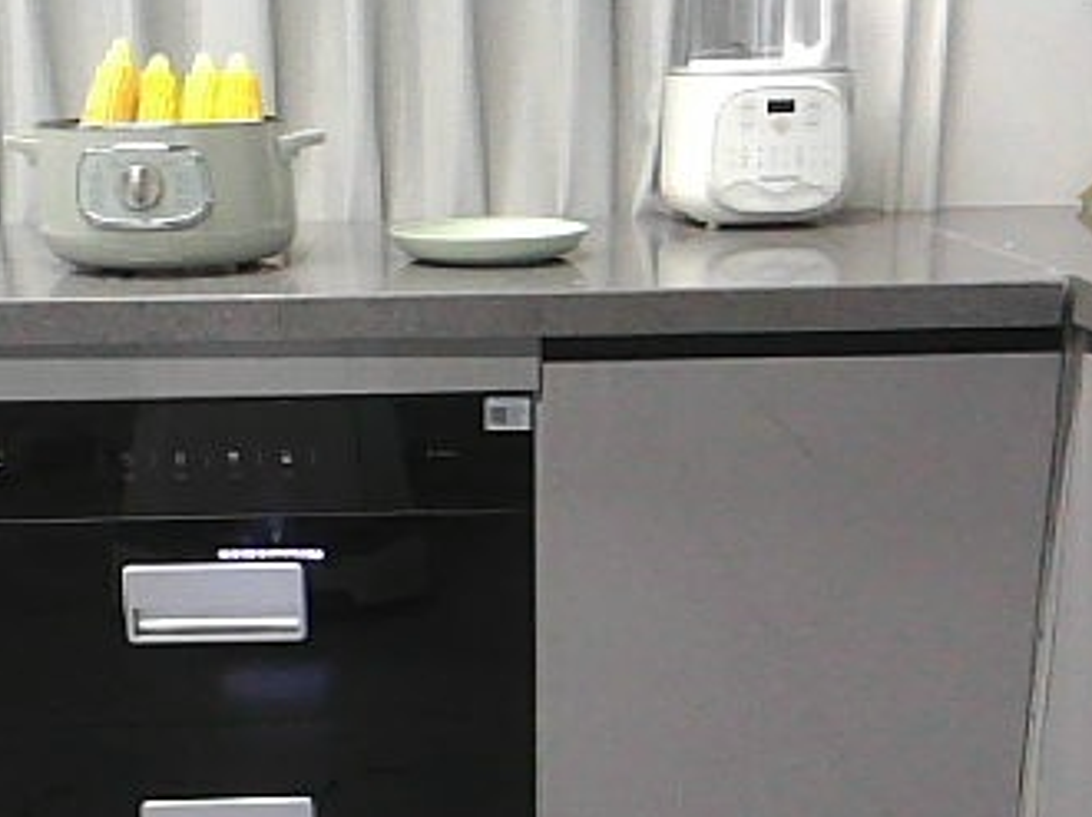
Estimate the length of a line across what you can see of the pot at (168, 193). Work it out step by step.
Physical span ≈ 23.1 cm
Edge pixels: (42, 196), (293, 192)
Apparent span = √((293 − 42)² + (196 − 192)²) = 251 px
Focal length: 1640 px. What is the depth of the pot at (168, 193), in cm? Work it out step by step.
Distance = focal length × physical span ÷ apparent span = 1640 × 23.1 ÷ 251 = 150.9 cm
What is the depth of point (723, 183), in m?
1.806
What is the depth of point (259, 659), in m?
1.529
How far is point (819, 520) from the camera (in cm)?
148.8
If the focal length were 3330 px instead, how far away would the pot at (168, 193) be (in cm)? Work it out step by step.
Distance = focal length × physical span ÷ apparent span = 3330 × 23.1 ÷ 251 = 306.5 cm
